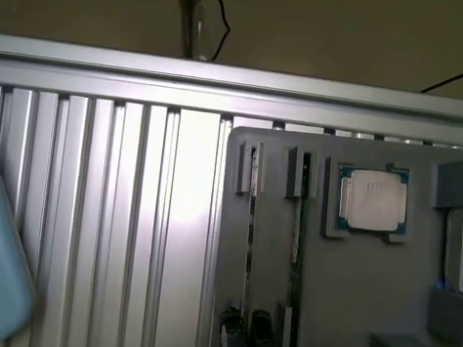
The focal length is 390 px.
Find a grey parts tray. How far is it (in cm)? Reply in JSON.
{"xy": [352, 284], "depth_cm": 28.0}
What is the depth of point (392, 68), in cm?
120.3
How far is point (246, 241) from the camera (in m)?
0.275
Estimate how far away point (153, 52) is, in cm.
115.1
